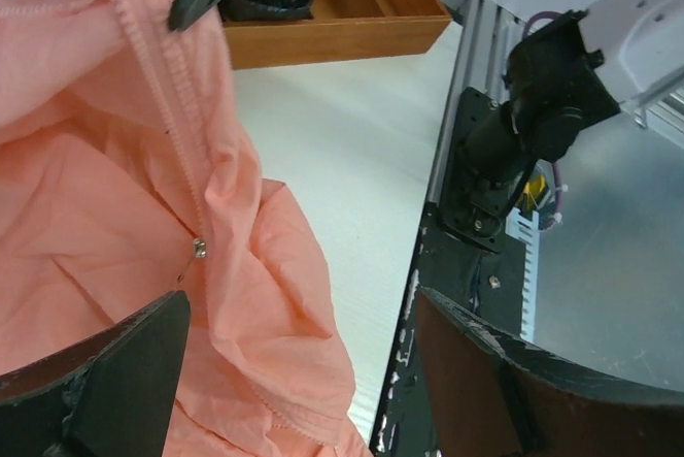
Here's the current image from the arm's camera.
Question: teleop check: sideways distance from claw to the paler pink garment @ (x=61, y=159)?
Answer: Something like 140 mm to the left.

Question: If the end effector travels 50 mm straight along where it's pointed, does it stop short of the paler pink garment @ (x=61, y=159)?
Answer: yes

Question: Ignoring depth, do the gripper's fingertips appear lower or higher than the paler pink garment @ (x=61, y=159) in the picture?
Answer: The gripper's fingertips are lower in the picture.

